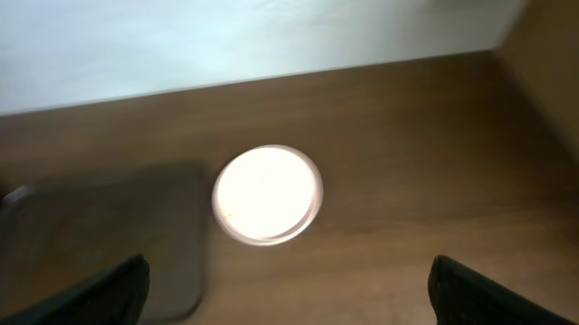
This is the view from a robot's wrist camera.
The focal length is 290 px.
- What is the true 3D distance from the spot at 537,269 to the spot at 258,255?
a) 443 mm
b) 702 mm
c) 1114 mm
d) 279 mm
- a
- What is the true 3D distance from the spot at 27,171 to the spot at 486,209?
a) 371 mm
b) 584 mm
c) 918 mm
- c
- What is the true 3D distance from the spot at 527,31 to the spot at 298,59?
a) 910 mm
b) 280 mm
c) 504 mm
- c
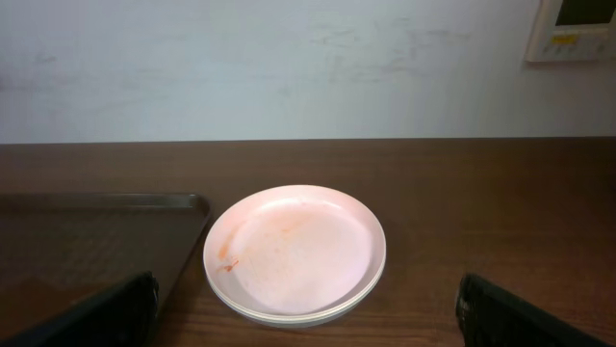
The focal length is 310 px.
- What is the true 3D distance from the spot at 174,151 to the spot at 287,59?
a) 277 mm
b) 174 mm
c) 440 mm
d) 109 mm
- a
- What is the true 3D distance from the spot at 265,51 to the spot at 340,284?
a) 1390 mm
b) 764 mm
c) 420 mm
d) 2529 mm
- c
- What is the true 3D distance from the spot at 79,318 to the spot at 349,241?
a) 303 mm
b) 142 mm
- a
